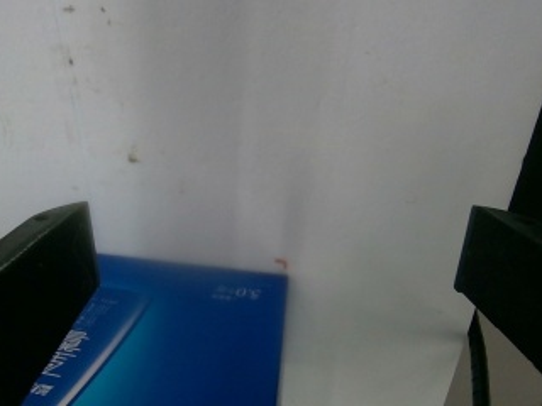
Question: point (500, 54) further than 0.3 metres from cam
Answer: no

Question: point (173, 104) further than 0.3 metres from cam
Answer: no

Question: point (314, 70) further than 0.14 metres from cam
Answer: yes

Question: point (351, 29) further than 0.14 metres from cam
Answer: yes

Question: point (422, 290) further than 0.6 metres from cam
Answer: no

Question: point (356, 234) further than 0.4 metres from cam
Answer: no

